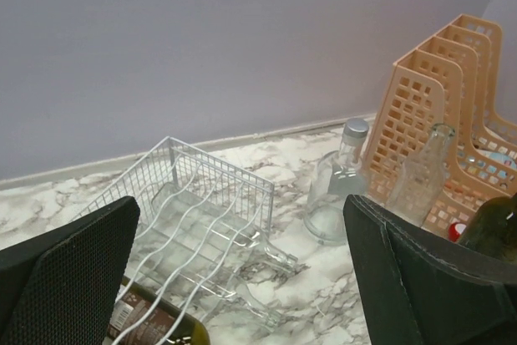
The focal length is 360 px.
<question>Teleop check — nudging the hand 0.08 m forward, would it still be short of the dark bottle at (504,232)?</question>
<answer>yes</answer>
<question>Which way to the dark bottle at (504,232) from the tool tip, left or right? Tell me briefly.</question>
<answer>The answer is right.</answer>
